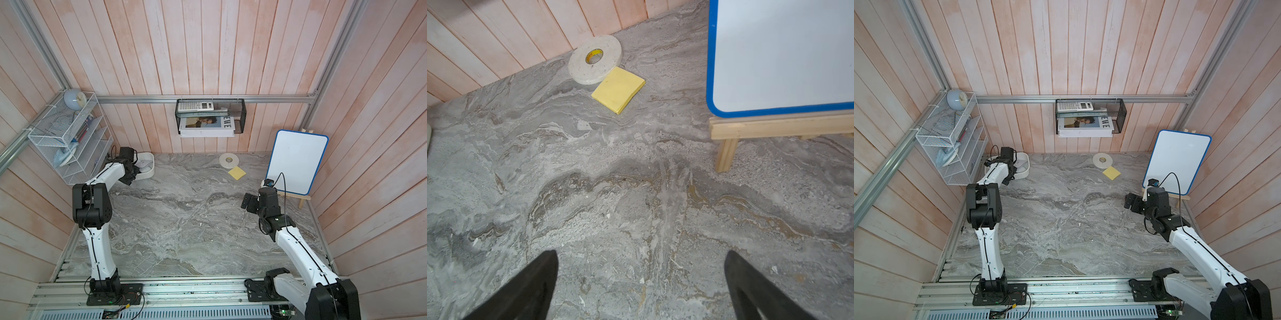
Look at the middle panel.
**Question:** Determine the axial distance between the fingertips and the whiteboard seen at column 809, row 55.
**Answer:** 0.089 meters.

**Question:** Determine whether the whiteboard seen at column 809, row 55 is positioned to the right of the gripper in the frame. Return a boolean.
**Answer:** True

